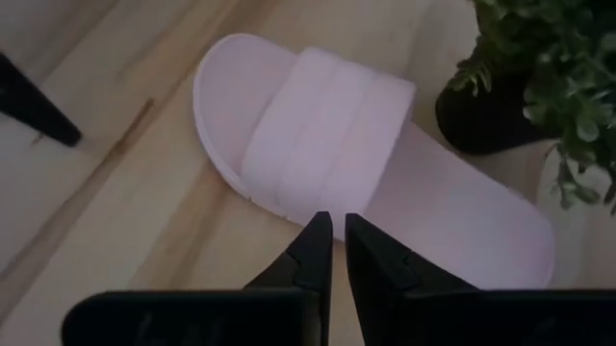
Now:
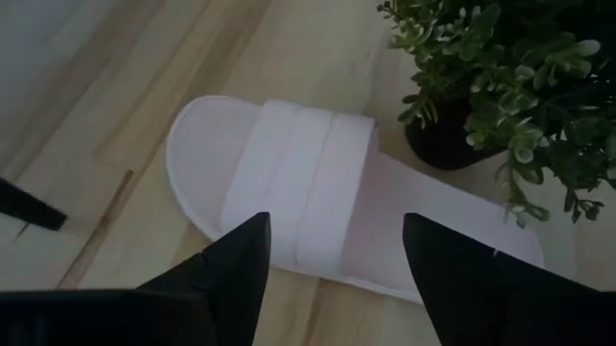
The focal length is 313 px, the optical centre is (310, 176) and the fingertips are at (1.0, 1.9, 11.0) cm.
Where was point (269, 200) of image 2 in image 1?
[298, 149]
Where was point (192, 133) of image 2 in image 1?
[224, 69]
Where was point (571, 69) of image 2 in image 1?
out of view
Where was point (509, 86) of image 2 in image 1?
[589, 57]
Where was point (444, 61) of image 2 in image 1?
[516, 23]
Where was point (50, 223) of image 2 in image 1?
[65, 139]
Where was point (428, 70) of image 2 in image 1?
[496, 32]
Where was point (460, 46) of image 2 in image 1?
[547, 3]
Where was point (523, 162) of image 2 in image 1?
[585, 140]
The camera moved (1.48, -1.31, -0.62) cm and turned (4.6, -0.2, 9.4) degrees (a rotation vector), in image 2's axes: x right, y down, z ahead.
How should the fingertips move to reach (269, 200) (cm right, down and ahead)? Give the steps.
Match in image 1: (298, 149)
Lens distortion: small
With the camera's turn undone = (298, 149) rotated by (-4.6, 0.2, -9.4) degrees = (297, 176)
Disparity in x = 297 - 269 = 28 px
Pixels from centre = 297 - 310 = -13 px
Depth = (focal length * move right - pixels from centre * move ahead) / disparity = (313 * 1.48 - (-13) * (-0.62)) / 28 = (463.24 - 8.06) / 28 = 455.18 / 28 = 16.3 cm
Right of the camera = (x - centre x) * depth / focal length = (269 - 310) * 16.3 / 313 = -2.1 cm
Down from the camera = (y - centre y) * depth / focal length = (200 - 176) * 16.3 / 313 = 1.2 cm
From the fingertips = (right, down, depth) - fingertips = (-2.1, 1.2, 16.3) - (1.0, 1.9, 11.0) = (-3.1, -0.7, 5.3) cm
Between the fingers? no
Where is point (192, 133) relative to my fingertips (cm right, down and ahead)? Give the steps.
Match in image 1: (224, 69)
Lens distortion: small
With the camera's turn undone = (224, 69) rotated by (-4.6, 0.2, -9.4) degrees = (213, 111)
Disparity in y = 111 - 133 = -22 px
Pixels from centre = 111 - 176 = -65 px
Depth = (focal length * move down - pixels from centre * move ahead) / disparity = (313 * (-1.31) - (-65) * (-0.62)) / (-22) = (-410.03 - 40.3) / (-22) = -450.33 / (-22) = 20.5 cm
Right of the camera = (x - centre x) * depth / focal length = (192 - 310) * 20.5 / 313 = -7.7 cm
Down from the camera = (y - centre y) * depth / focal length = (133 - 176) * 20.5 / 313 = -2.8 cm
From the fingertips = (right, down, depth) - fingertips = (-7.7, -2.8, 20.5) - (1.0, 1.9, 11.0) = (-8.7, -4.7, 9.5) cm
Between the fingers? no
